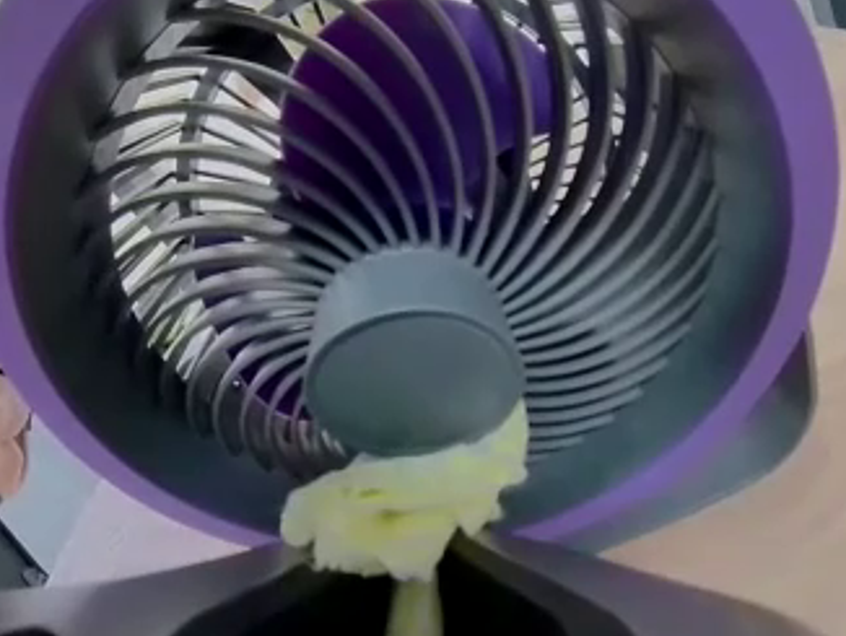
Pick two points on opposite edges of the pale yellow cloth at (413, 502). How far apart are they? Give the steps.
Real size: about 2.5 cm
Opposite edges: (398, 458), (435, 566)
Size in the image = sqrt((435 - 398)^2 + (566 - 458)^2) = 114 px
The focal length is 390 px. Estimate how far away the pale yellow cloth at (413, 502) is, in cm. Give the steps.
Depth = focal length * real size / size in the image = 390 * 2.5 / 114 = 8.6 cm
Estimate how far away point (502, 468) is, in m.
0.08
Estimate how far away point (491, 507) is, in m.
0.08
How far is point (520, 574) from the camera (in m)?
0.06
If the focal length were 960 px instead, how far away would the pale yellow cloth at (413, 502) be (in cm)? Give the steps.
Depth = focal length * real size / size in the image = 960 * 2.5 / 114 = 21.1 cm
